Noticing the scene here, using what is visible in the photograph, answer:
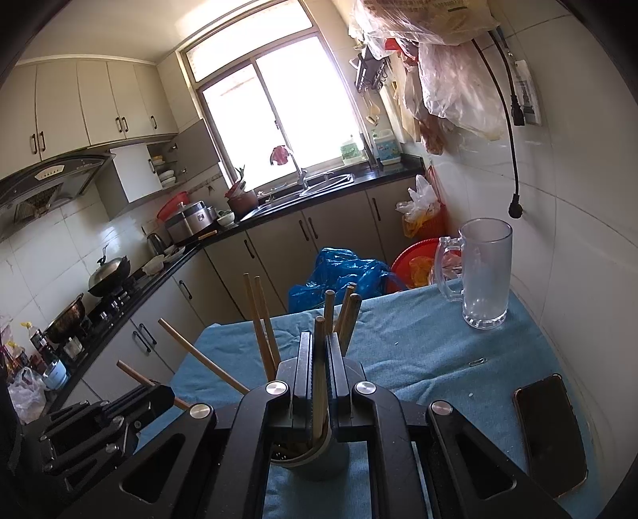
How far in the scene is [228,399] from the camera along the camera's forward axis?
14.54 inches

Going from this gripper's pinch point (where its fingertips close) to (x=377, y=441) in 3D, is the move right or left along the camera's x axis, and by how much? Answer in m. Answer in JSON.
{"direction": "right", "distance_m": 0.016}

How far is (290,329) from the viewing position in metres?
0.487

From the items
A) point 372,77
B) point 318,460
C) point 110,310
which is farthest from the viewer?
point 372,77

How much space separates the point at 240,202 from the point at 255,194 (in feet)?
0.541

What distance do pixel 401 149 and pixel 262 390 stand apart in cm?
171.3

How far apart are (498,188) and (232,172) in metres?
1.922

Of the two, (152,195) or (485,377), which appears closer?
(485,377)

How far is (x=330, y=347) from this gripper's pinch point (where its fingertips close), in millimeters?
24

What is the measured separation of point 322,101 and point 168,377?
80.85 inches

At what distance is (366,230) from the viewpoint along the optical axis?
4.335 feet

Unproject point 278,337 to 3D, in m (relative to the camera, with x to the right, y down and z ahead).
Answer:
(-0.072, 0.124, 0.478)

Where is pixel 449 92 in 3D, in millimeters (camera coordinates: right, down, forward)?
(281, -380, 340)

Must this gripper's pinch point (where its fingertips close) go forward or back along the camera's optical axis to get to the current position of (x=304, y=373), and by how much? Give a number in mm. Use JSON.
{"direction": "back", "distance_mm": 41}

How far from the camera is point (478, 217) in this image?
0.652m

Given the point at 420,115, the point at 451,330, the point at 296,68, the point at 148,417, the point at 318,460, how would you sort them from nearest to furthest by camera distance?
the point at 148,417 < the point at 318,460 < the point at 451,330 < the point at 420,115 < the point at 296,68

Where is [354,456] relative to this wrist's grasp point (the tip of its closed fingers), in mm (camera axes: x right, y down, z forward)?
(46, 175, 98)

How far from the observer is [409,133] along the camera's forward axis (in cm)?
80.0

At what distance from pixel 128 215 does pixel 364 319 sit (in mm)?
1902

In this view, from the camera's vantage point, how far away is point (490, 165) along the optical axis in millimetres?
463

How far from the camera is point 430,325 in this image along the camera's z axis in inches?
14.34

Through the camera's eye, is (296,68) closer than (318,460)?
No

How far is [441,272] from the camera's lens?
0.336 m

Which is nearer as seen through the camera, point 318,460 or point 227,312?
point 318,460

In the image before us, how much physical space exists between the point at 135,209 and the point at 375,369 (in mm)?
2020

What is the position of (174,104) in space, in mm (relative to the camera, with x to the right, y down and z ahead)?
(-1207, -1482, 1474)

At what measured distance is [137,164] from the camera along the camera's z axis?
1259mm
